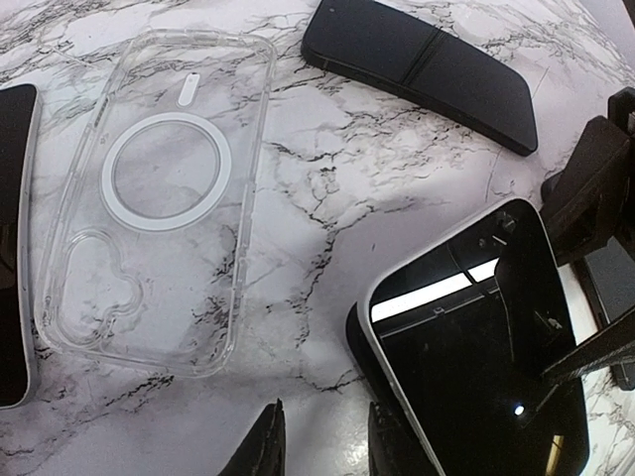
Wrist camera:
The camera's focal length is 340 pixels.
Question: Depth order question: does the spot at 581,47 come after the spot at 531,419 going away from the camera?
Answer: Yes

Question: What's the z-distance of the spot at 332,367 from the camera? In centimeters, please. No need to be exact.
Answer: 12 cm

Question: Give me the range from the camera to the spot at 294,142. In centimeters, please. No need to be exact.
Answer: 14 cm

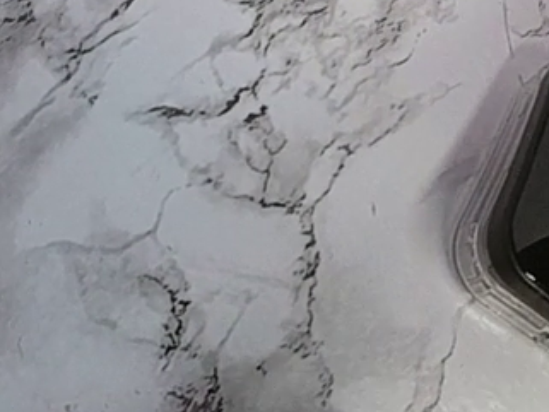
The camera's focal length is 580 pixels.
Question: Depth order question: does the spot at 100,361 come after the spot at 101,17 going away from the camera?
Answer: No

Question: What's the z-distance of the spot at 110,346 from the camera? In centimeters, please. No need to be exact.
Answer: 12 cm

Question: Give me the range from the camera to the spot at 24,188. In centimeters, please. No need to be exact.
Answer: 13 cm

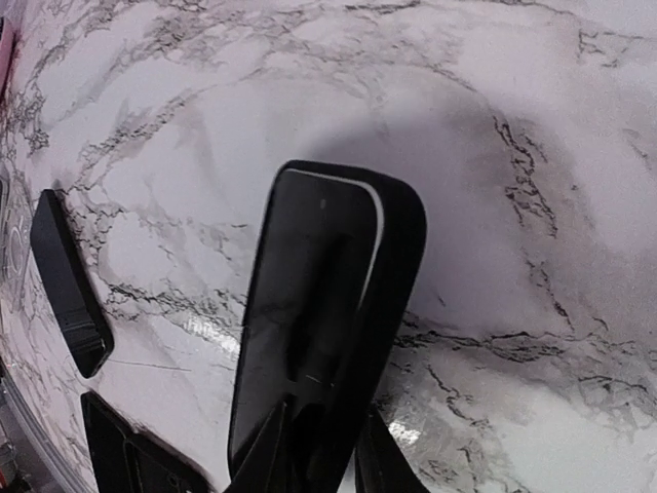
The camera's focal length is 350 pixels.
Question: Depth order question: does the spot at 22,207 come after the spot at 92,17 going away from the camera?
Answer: Yes

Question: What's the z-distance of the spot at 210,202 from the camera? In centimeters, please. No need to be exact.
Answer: 15 cm

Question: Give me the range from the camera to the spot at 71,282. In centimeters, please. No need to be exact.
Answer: 21 cm

